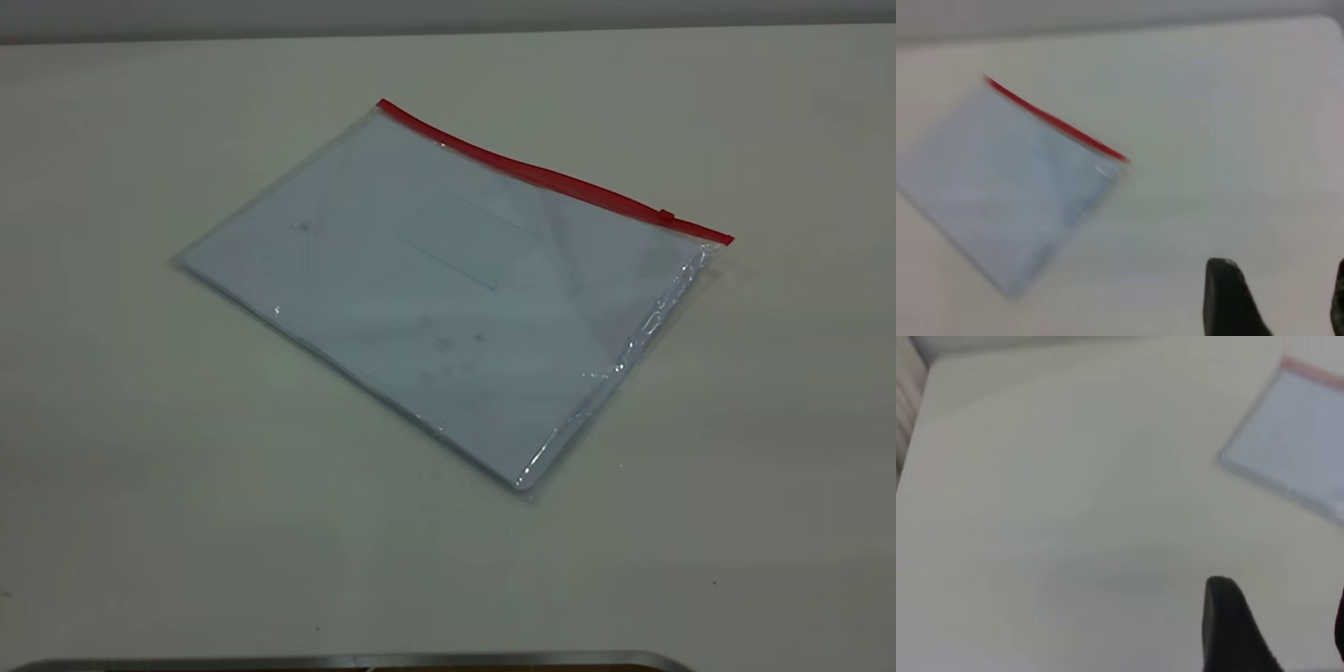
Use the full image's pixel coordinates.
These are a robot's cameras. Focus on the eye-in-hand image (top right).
[request] The bag at 1008,196 to the spot at 1251,244, how far?
[reply] 10 inches
[request] How far is the bag at 1008,196 from me, looking through this camera?
[reply] 19 inches
[request] Between the spot at 939,77 and the spot at 1164,235, what's closest to the camera?
[reply] the spot at 1164,235
[request] Quick one: depth of the spot at 1088,259?
[reply] 17 inches
